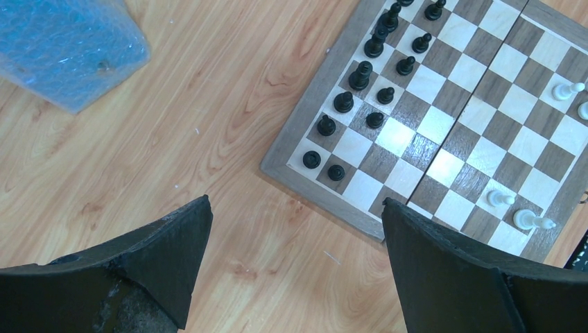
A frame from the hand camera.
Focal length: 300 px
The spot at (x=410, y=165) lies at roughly 29.5 cm from the camera.
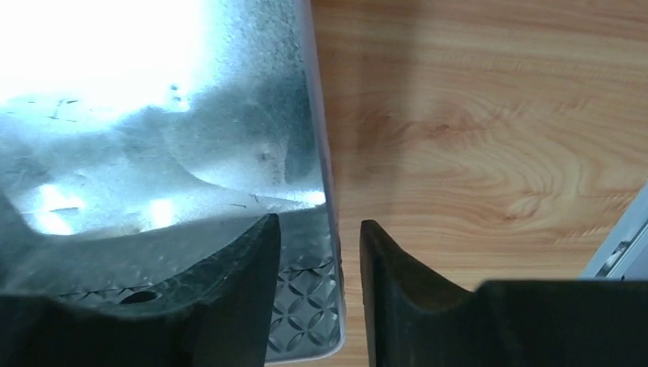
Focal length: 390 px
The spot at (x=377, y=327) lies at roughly 9.5 cm from the camera.
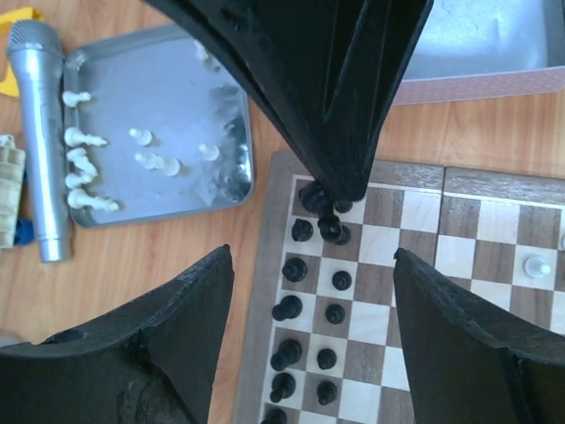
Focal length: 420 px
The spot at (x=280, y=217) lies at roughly 35.5 cm from the camera.
